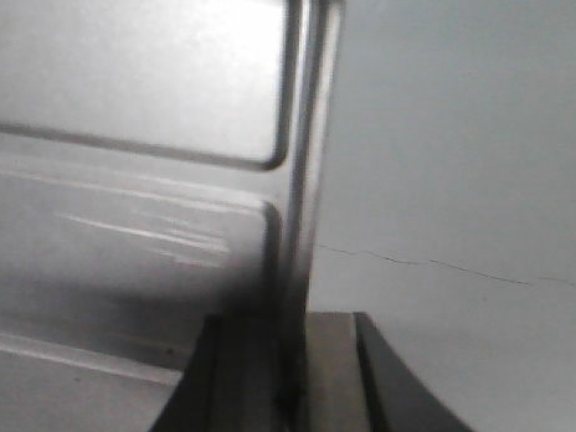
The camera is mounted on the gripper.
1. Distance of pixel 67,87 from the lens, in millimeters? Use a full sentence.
Pixel 67,87 is at a depth of 107mm.
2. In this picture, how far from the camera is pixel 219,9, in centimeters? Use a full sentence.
The camera sees pixel 219,9 at a depth of 10.0cm.
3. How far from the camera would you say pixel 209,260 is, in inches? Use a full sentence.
Pixel 209,260 appears at a camera distance of 4.5in.
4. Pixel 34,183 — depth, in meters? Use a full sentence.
In camera coordinates, pixel 34,183 has a depth of 0.115m.
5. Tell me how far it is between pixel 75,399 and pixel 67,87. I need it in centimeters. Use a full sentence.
The 3D distance between pixel 75,399 and pixel 67,87 comes to 7.2cm.
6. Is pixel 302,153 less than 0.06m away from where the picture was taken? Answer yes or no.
No
